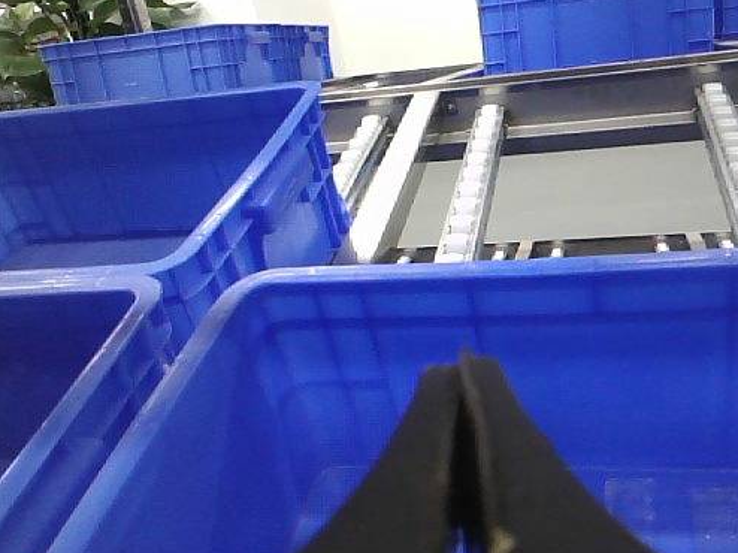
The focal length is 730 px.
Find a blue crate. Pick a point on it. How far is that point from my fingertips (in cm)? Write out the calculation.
Where the fingertips would meet: at (465, 418), depth ≈ 11.7 cm
Blue crate: at (652, 12), depth ≈ 136.9 cm
Ahead = object depth - fingertip depth = 136.9 - 11.7 = 125.2 cm
Right of the fingertips ≈ 37.8 cm
Down from the fingertips ≈ -40.8 cm
Distance = √(ahead² + right² + down²) = √(125.2² + 37.8² + (-40.8)²) = 137.0 cm
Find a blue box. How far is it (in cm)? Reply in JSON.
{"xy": [735, 396], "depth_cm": 42.7}
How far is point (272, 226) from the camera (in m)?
0.589
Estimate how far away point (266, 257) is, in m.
0.589
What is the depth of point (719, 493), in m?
0.449
